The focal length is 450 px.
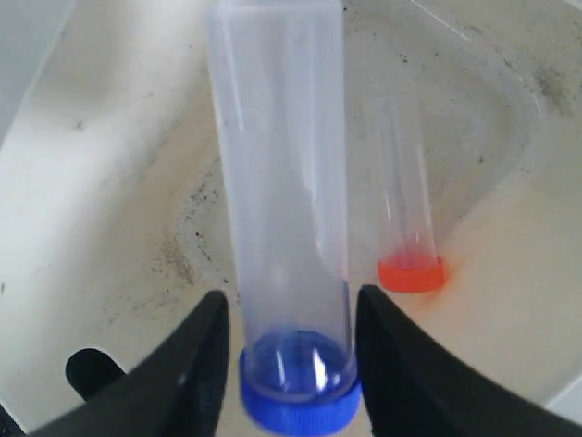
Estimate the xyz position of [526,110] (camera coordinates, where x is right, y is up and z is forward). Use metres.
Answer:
(0.122, 0.056, 0.236)

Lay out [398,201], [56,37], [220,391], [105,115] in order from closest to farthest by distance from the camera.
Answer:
1. [220,391]
2. [56,37]
3. [105,115]
4. [398,201]

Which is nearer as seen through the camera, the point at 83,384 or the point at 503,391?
the point at 503,391

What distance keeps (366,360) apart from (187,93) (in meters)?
0.170

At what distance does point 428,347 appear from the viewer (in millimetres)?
90

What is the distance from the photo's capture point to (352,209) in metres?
0.273

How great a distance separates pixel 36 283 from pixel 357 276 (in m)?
0.173

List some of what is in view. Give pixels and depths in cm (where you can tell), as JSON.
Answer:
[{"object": "tube", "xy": [284, 182]}, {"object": "orange cap", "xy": [413, 273], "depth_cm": 26.1}]

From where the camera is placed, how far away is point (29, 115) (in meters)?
0.164

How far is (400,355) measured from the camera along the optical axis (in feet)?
0.281

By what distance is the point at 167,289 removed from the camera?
0.295 meters

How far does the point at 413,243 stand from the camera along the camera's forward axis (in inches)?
10.50

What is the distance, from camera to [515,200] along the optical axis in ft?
0.802

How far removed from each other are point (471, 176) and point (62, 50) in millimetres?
204

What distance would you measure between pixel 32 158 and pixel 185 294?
149 millimetres

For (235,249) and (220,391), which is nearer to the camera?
(220,391)

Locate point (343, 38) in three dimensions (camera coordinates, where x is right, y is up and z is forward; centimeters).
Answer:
(3.0, 10.3, 25.7)

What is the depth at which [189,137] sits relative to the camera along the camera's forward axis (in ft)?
0.858
